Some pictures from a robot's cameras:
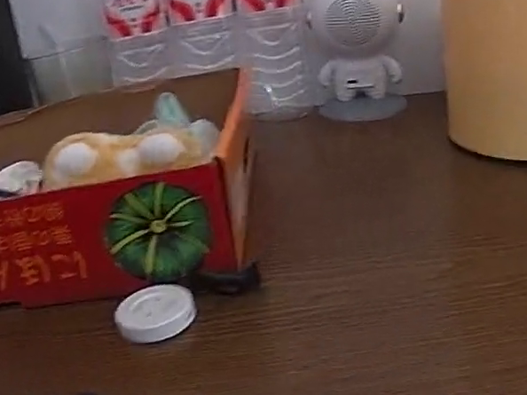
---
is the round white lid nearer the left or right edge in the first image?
Left
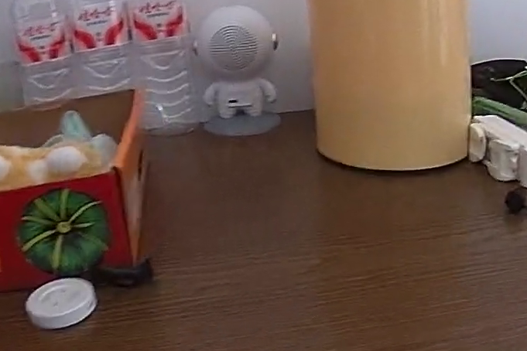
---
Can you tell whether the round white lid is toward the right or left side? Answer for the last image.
Left
